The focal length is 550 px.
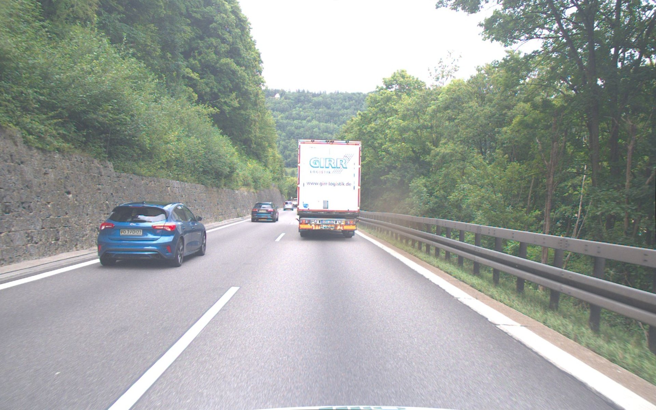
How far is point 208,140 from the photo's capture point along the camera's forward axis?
118ft

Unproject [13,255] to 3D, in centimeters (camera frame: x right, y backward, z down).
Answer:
(-687, -1184, 109)

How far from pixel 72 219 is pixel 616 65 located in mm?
15734

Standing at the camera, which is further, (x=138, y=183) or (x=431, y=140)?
(x=431, y=140)

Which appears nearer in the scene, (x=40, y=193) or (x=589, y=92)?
(x=40, y=193)

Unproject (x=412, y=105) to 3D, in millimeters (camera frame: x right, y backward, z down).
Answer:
(7315, -51105, -8488)

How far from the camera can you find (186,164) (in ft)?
98.7

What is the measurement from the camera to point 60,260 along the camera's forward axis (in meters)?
13.5

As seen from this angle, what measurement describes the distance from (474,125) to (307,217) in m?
21.4

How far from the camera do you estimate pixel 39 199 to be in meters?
13.6

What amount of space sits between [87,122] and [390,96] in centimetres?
4599

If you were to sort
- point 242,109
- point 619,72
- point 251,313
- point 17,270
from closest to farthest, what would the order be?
point 251,313, point 17,270, point 619,72, point 242,109

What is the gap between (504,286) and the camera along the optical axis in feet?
34.8

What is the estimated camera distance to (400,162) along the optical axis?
58.7 metres

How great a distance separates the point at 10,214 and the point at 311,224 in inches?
459

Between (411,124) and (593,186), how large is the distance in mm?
44801

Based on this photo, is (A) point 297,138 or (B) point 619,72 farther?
(A) point 297,138

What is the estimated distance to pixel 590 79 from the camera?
615 inches

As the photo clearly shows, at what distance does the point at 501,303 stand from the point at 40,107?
12919mm

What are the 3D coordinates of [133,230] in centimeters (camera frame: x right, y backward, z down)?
(-400, -1104, 56)

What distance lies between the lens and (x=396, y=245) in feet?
69.4

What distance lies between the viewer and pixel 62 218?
570 inches

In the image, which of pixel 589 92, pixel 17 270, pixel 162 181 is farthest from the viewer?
pixel 162 181
